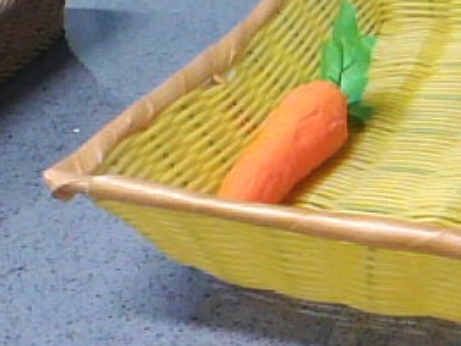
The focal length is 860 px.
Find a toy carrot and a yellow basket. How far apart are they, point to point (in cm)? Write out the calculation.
Toy carrot: pixel (303, 132), depth ≈ 44.3 cm
Yellow basket: pixel (456, 211), depth ≈ 42.8 cm
Difference in the image plane ≈ 8.6 cm
Depth difference = 44.3 - 42.8 = 1.5 cm
Distance = sqrt(difference in the image plane^2 + depth difference^2) = sqrt(8.6^2 + 1.5^2) = 8.7 cm
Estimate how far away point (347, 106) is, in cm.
47.5
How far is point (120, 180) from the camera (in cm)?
33.4
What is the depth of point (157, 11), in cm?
71.6
